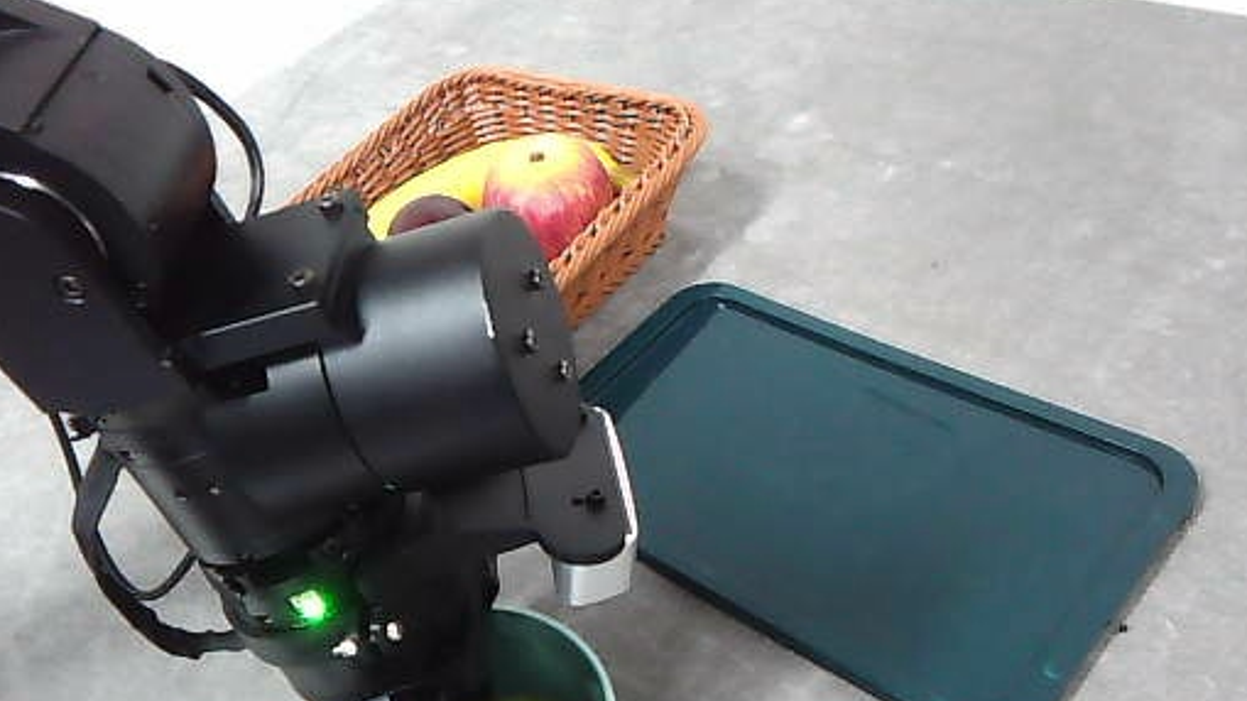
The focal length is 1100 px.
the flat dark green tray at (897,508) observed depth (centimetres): 46.9
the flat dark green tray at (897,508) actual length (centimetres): 27.1
